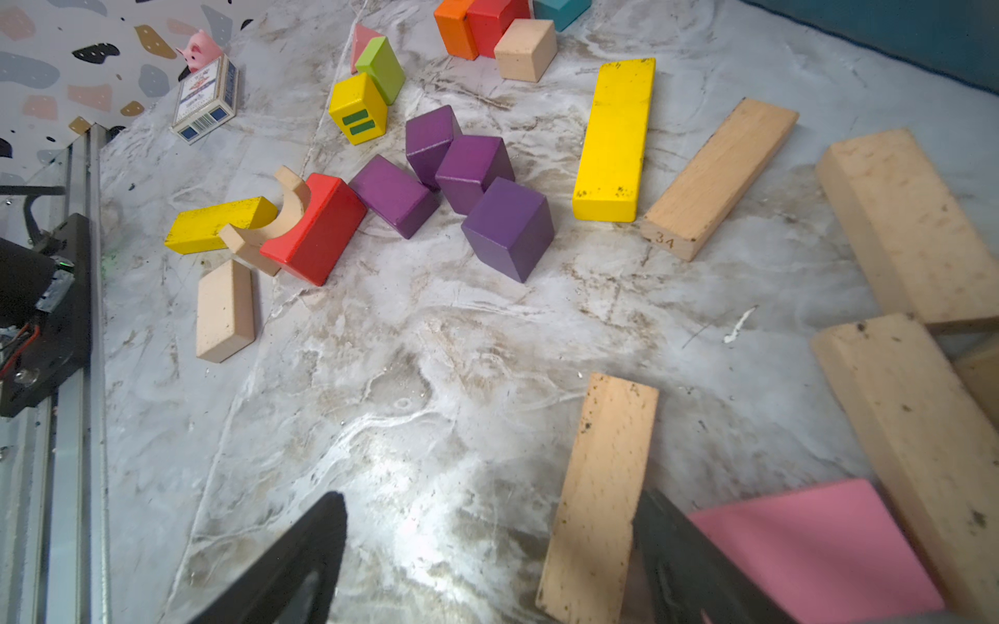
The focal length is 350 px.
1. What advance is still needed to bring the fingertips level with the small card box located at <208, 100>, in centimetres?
roughly 32.5 centimetres
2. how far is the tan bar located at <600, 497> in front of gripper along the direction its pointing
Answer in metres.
roughly 0.017 metres
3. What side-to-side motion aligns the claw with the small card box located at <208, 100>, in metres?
left 0.280 metres
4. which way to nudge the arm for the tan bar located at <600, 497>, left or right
right
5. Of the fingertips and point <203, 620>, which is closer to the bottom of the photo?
point <203, 620>
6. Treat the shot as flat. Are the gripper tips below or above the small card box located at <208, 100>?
below
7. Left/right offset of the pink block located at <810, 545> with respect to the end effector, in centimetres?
right 8.9 centimetres
